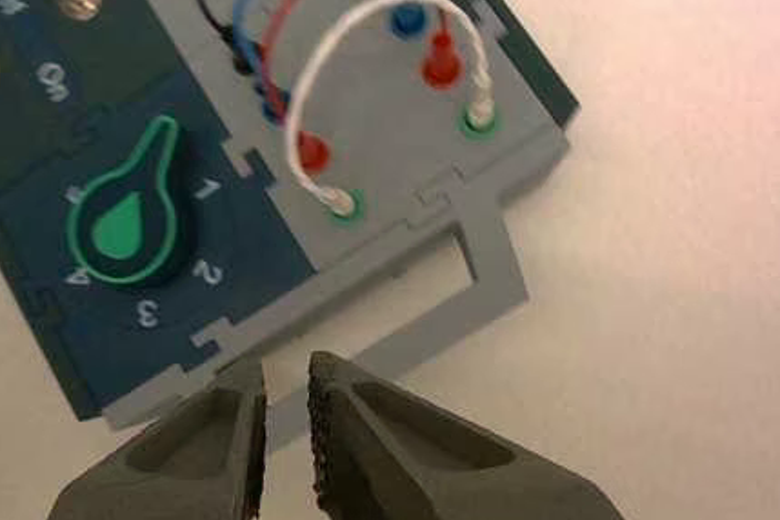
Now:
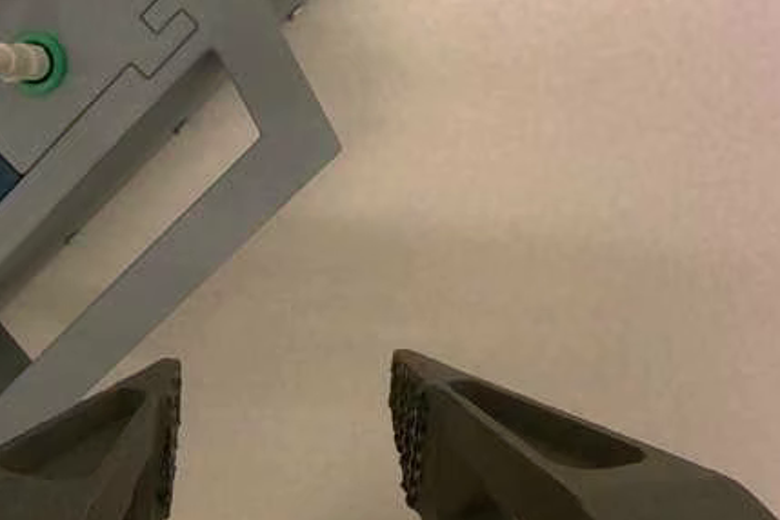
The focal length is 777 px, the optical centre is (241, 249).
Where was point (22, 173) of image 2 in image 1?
[317, 271]
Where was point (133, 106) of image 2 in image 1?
[398, 245]
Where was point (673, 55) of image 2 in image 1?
[776, 304]
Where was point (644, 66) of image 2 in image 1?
[752, 307]
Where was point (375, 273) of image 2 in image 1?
[516, 419]
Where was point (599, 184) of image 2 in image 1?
[706, 389]
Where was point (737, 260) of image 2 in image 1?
out of view
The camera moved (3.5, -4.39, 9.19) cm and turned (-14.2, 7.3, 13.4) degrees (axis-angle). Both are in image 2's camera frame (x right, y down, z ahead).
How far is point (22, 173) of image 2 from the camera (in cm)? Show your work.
Same point in image 1: (317, 271)
Lens distortion: small
Corrected for the turn = (317, 271) rotated by (14.2, -7.3, -13.4) degrees = (199, 70)
Disparity in x = 199 - 22 = 177 px
Pixels from centre = 199 - 241 = -42 px
Depth = (focal length · move right - pixels from centre · move ahead) / disparity = (777 · 3.5 - (-42) · 9.19) / 177 = (2719.5 - (-385.98)) / 177 = 3105.48 / 177 = 17.5 cm
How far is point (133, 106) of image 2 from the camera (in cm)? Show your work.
Same point in image 1: (398, 245)
Lens distortion: small
Corrected for the turn = (398, 245) rotated by (14.2, -7.3, -13.4) degrees = (273, 25)
Disparity in x = 273 - 133 = 140 px
Pixels from centre = 273 - 241 = 32 px
Depth = (focal length · move right - pixels from centre · move ahead) / disparity = (777 · 3.5 - 32 · 9.19) / 140 = (2719.5 - 294.08) / 140 = 2425.42 / 140 = 17.3 cm
